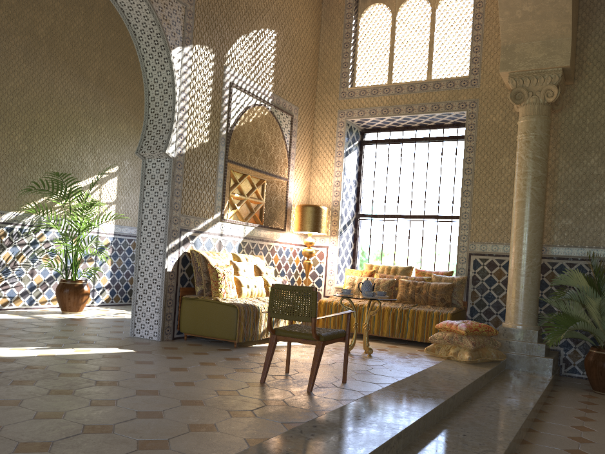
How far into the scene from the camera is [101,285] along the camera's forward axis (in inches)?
583

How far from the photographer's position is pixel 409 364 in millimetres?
8961

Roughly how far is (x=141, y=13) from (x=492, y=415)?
7912 millimetres

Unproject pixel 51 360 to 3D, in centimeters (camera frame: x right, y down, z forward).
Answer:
(-324, 172, 720)

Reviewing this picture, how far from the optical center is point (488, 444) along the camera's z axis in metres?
5.55

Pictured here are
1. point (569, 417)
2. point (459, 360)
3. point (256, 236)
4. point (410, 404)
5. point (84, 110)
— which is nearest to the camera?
point (410, 404)

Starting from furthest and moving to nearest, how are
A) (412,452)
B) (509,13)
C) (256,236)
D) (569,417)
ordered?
1. (256,236)
2. (509,13)
3. (569,417)
4. (412,452)

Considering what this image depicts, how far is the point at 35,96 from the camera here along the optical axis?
1308 centimetres

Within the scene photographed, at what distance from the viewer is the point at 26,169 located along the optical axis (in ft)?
42.3

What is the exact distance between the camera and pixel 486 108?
40.2ft

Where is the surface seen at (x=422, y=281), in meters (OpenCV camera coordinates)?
(2.52, 1.14, 11.92)

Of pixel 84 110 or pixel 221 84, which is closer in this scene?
pixel 221 84

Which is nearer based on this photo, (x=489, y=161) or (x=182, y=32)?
(x=182, y=32)

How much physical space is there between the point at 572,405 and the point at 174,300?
6.53 m

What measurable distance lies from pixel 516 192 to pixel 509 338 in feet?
9.07

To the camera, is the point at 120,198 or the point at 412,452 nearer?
the point at 412,452

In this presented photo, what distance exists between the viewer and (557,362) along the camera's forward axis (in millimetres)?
10960

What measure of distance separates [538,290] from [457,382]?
153 inches

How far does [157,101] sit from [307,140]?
15.6 ft

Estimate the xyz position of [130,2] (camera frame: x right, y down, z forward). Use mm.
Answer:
(-2734, -3557, 9242)

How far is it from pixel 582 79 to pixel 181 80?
303 inches

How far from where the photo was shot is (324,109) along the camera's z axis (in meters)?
14.1

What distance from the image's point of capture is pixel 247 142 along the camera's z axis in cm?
1164
